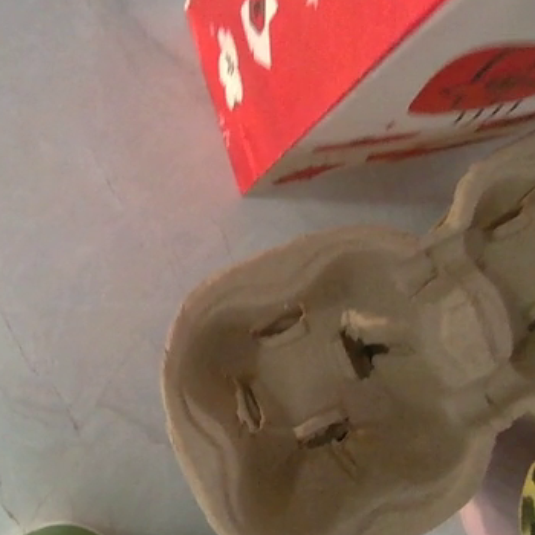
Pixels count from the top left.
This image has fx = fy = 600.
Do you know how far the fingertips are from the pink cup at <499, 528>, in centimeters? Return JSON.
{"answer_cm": 25.8}
